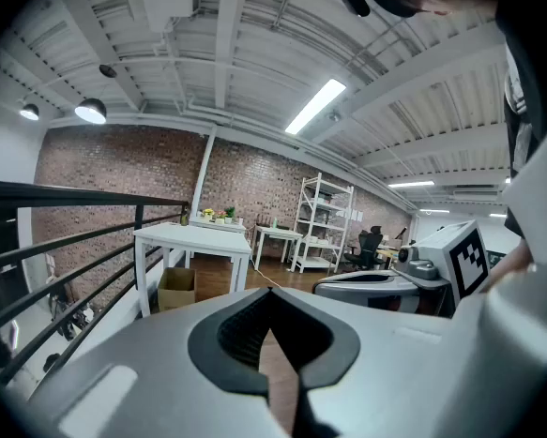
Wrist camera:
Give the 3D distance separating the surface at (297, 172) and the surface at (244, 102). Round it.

Between the surface at (297, 172) and the surface at (244, 102), the distance is 1.7 m.

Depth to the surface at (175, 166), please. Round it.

The camera is separated from the surface at (175, 166) by 2.2 m.

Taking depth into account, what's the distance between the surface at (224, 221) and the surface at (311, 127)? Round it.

The distance of the surface at (224, 221) from the surface at (311, 127) is about 2.5 m.

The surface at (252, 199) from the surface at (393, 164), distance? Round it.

A straight line from the surface at (252, 199) to the surface at (393, 164) would be 3.8 m long.

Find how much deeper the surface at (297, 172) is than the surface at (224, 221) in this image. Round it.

Taking the surface at (224, 221) as the reference, the surface at (297, 172) is farther away by 1.1 m.

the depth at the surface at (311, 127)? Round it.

Looking through the camera, the surface at (311, 127) is about 2.5 m away.

